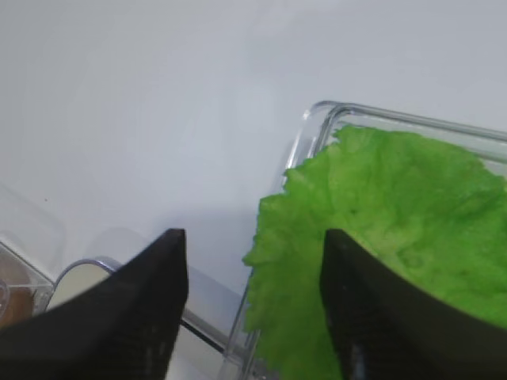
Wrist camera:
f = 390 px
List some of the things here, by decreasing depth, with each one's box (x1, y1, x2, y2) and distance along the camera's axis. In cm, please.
- clear plastic box: [0, 184, 65, 329], 31.1 cm
- clear plastic container: [0, 244, 53, 329], 28.6 cm
- round white lid: [47, 260, 119, 310], 26.2 cm
- green lettuce leaf: [244, 126, 507, 380], 15.9 cm

